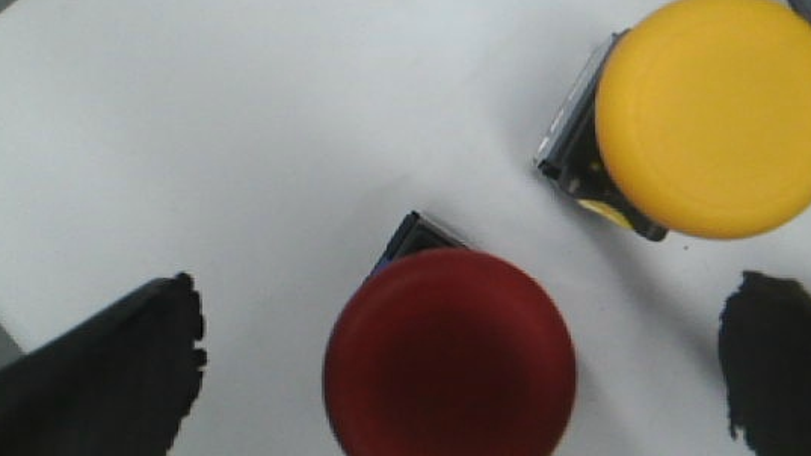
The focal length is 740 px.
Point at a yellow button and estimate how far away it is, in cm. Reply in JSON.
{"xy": [721, 114], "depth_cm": 11.2}
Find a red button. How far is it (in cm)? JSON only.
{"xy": [447, 376], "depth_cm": 10.9}
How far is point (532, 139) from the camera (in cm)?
18.6
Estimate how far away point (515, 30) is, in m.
0.19
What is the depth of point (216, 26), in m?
0.18
